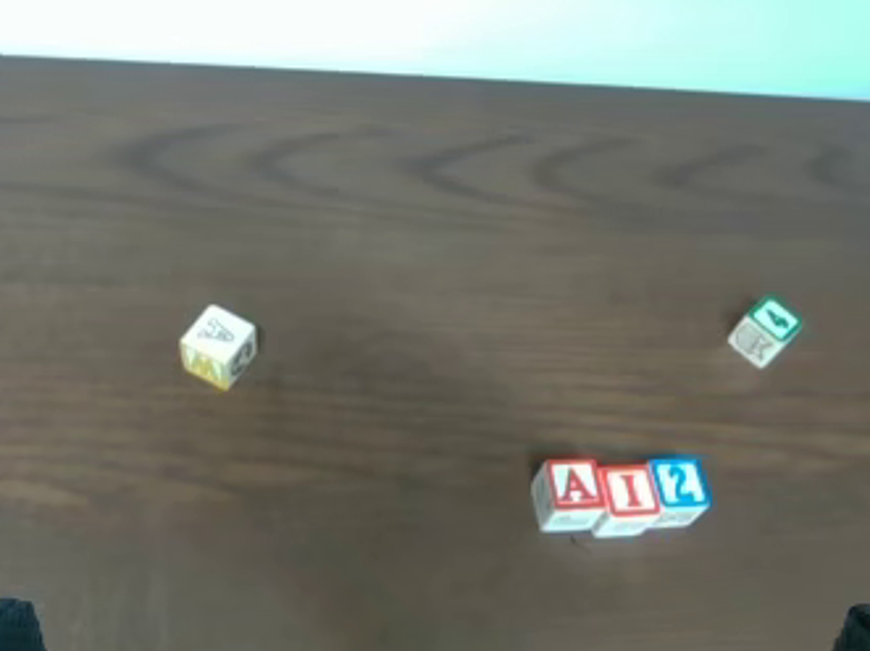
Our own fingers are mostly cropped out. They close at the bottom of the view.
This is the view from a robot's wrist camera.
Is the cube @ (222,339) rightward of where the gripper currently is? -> Nope.
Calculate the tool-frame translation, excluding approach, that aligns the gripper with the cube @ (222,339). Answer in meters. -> Left: 0.114 m, down: 0.132 m.
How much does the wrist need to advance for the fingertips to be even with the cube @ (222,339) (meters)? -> 0.352 m.
